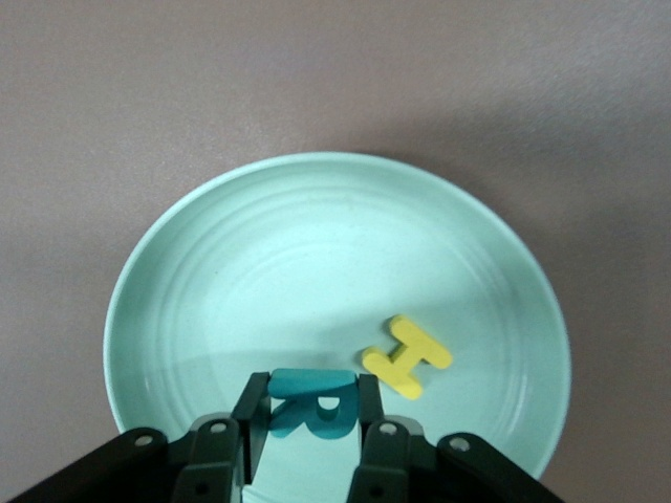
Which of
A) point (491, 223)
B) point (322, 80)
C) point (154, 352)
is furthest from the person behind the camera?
point (154, 352)

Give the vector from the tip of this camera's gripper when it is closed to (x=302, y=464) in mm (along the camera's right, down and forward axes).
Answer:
(-9, 47, 46)

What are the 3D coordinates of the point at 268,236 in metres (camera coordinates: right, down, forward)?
(-0.031, -0.009, 0.182)

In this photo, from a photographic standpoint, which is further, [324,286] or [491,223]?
[324,286]

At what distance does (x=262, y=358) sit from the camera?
0.198 m

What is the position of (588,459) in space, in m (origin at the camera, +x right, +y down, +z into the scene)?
(0.127, 0.103, 0.204)

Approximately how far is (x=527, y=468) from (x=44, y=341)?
0.241m

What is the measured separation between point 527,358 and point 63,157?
0.228 metres

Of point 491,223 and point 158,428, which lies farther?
point 158,428

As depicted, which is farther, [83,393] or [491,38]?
[83,393]

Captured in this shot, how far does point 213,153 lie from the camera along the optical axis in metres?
0.181

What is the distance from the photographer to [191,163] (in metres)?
0.182

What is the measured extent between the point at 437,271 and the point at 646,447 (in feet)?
0.465

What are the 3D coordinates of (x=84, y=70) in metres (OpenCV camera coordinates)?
(-0.111, -0.081, 0.176)

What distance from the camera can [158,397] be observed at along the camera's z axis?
0.198 meters

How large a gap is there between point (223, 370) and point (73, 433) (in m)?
0.098

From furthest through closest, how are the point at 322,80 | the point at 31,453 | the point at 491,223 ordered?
the point at 31,453 → the point at 322,80 → the point at 491,223

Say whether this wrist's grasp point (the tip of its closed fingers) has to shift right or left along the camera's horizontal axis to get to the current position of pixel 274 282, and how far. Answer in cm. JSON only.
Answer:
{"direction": "left", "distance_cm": 2.0}

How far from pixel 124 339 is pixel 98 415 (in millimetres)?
67

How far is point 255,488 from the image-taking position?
211 millimetres

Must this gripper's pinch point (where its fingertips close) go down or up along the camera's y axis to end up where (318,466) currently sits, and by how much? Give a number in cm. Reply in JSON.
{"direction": "down", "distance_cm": 4.7}

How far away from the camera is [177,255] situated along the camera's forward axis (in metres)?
0.180

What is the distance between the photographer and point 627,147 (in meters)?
0.170

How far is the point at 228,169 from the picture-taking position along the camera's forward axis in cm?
18.2

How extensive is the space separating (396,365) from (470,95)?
12.1 centimetres

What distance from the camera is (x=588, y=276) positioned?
18.3 cm

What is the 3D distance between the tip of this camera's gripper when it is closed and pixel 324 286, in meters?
0.053
